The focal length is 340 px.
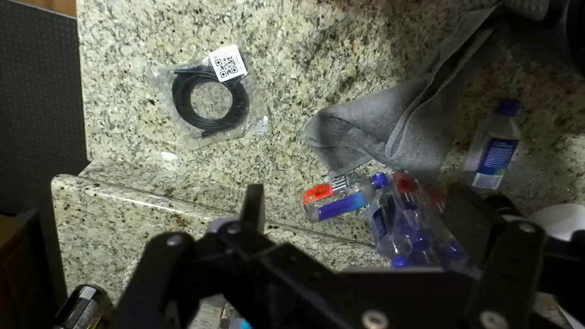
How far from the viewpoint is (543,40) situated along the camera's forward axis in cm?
42.8

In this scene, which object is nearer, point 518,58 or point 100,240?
point 518,58

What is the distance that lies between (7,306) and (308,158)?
2.230m

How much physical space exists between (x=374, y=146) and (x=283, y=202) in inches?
9.90

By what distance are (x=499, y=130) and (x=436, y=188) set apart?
16.7 centimetres

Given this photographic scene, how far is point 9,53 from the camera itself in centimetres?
145.3

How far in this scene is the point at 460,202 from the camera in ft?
0.480

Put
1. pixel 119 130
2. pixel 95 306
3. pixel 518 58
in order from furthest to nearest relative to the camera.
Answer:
pixel 95 306
pixel 119 130
pixel 518 58

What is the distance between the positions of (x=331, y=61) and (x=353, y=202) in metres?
0.289

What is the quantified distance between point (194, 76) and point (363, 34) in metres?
0.294

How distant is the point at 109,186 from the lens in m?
0.635

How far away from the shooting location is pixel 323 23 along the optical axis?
54.8 cm

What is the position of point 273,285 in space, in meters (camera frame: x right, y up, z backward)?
(-0.006, -0.032, -0.089)

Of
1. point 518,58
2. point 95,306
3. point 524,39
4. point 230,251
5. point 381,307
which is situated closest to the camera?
point 381,307

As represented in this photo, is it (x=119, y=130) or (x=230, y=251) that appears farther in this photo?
(x=119, y=130)

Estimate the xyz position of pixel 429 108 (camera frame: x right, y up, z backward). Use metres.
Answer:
(0.220, 0.092, -0.546)

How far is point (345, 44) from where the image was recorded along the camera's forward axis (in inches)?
22.20

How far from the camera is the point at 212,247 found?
4.48 inches

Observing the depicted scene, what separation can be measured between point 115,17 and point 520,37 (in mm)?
644

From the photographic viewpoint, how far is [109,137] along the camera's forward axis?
68.1 centimetres

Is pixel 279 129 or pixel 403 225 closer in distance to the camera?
pixel 403 225

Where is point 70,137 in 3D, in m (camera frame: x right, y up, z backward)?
(-1.124, 0.138, -1.678)

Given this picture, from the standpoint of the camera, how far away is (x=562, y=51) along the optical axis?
39.0 cm
